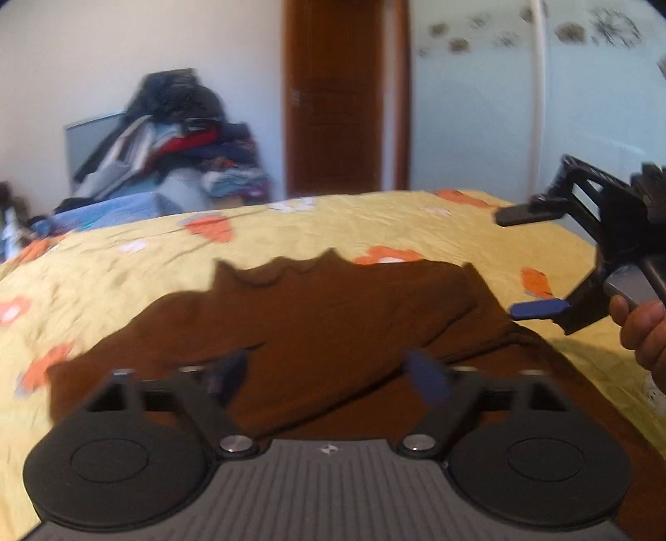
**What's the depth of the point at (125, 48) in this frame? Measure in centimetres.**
approx. 138.5 cm

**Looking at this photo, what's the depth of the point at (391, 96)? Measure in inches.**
approx. 87.5 in

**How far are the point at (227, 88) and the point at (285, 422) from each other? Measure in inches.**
approx. 91.1 in

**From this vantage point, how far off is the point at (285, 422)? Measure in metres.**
approx. 0.185 m

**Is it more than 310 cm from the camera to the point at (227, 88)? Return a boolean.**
false

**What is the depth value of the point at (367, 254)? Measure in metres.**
approx. 0.421 m

